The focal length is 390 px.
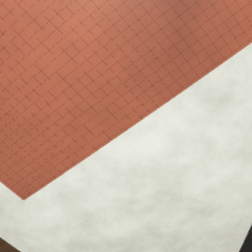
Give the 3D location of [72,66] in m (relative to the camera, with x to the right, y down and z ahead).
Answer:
(-0.065, -0.073, 0.465)

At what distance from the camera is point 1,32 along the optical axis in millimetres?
436

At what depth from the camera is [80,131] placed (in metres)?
0.517

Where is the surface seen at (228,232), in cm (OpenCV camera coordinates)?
(18.0, 18.1, 64.1)

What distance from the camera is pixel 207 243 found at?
65.3 centimetres

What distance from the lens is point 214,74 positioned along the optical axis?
481mm

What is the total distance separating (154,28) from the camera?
0.445 metres

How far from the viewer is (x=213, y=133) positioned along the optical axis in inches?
20.83

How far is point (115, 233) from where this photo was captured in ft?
2.060

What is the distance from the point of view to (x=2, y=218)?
601 mm

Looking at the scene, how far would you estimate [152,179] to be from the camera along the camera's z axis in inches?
22.37
